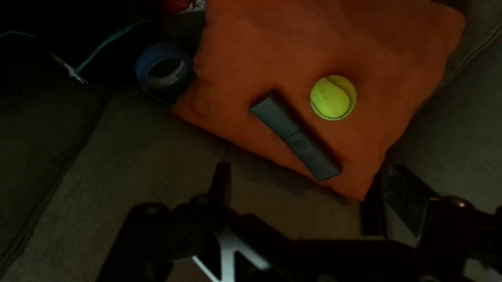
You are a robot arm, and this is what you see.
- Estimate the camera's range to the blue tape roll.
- Depth: 51.1 centimetres.
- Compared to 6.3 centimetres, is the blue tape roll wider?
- Yes
